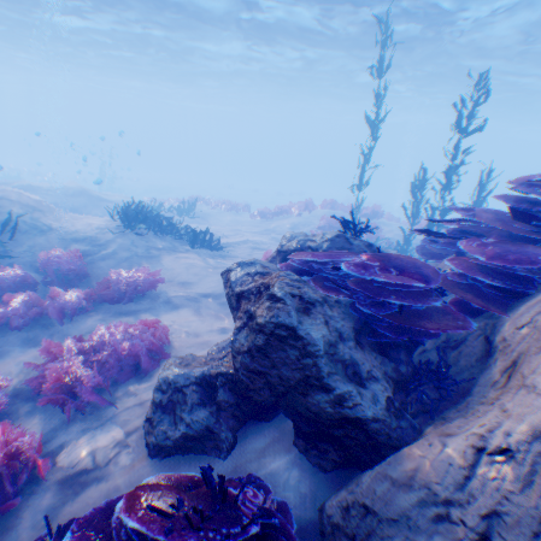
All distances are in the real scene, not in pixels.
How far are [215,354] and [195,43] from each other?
31151mm

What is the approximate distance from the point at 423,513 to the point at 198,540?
163cm

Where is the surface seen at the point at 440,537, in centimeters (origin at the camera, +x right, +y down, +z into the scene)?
(115, 186, 285)

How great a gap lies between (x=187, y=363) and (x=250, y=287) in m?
1.37

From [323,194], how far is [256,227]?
134ft

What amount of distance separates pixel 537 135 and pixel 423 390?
88375mm

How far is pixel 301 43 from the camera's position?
1086 inches

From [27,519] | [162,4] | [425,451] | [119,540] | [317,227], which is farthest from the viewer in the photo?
[162,4]

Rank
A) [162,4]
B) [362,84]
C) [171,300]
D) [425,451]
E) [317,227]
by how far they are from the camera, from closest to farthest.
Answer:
[425,451]
[171,300]
[317,227]
[162,4]
[362,84]

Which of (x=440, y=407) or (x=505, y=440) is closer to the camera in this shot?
(x=505, y=440)

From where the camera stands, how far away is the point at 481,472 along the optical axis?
2915 millimetres

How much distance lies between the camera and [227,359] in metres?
4.73

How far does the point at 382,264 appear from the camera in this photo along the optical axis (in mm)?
4620

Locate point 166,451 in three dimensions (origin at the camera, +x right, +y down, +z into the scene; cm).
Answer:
(-118, 203, 424)

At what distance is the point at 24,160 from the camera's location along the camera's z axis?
58.6 meters

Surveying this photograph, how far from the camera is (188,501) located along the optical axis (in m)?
2.68

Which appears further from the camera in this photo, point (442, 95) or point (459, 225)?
point (442, 95)

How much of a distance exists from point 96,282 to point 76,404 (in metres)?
4.39

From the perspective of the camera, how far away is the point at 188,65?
37972 millimetres

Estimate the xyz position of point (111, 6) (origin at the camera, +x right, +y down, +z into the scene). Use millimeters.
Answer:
(-9736, -16050, 22352)

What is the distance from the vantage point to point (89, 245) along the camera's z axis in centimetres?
1065

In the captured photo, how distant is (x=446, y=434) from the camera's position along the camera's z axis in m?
3.26
